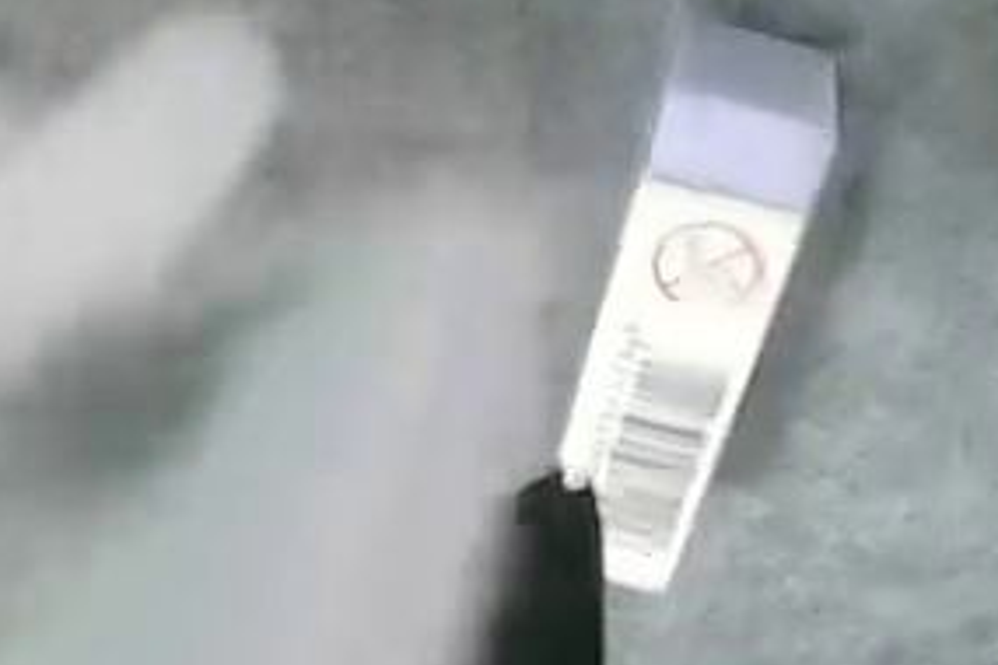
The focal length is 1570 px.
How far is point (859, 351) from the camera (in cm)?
16.7
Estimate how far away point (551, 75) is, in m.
0.149
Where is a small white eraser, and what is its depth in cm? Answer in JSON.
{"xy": [751, 99], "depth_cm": 13.7}
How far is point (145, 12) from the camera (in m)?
0.148
